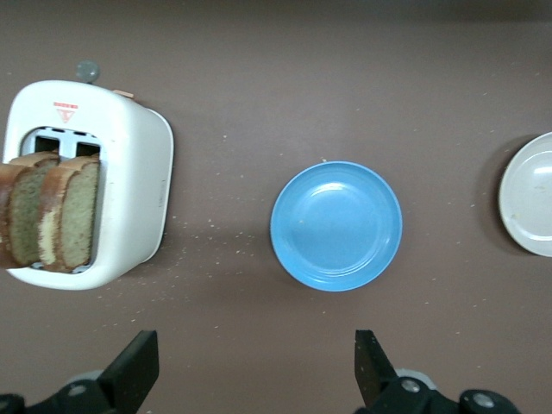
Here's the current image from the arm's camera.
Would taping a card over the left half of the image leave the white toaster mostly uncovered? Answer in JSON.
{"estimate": "no"}
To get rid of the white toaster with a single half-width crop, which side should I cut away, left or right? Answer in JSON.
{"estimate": "left"}
